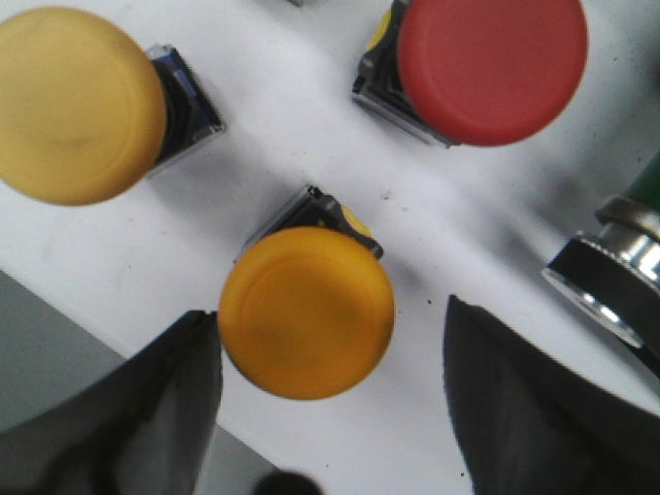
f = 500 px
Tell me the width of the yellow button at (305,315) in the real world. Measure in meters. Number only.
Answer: 0.038
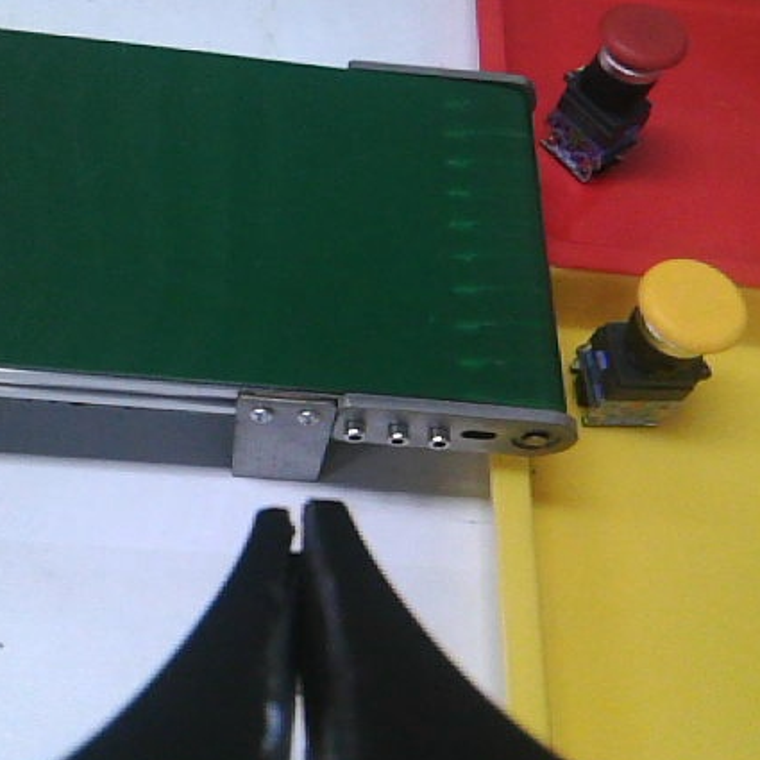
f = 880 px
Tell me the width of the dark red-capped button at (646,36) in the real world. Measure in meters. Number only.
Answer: 0.036
